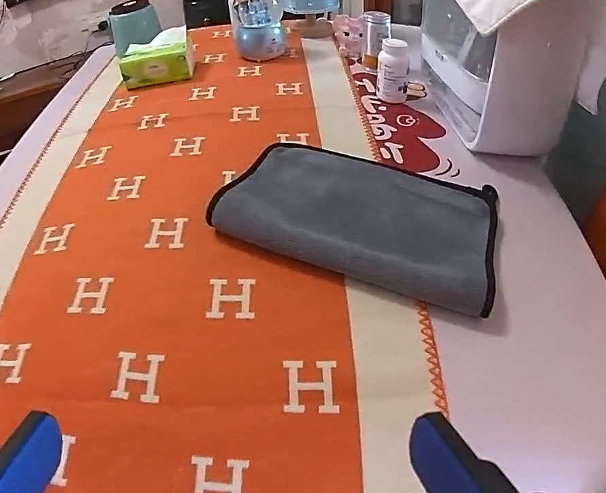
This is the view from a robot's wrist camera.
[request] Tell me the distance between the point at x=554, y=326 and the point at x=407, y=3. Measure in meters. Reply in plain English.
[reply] About 1.607 m.
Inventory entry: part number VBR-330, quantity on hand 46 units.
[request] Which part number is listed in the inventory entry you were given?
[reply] The part number listed is VBR-330.
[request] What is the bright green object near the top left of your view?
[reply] It is a box of tissues.
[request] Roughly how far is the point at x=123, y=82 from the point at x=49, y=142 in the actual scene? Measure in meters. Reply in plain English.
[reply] My estimate is 0.227 m.
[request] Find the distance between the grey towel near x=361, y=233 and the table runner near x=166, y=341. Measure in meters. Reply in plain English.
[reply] Roughly 0.221 m.
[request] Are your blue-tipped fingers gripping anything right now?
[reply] No, they're empty.
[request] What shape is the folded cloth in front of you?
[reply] It is roughly rectangular.
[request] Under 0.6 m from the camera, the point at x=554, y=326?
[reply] Yes
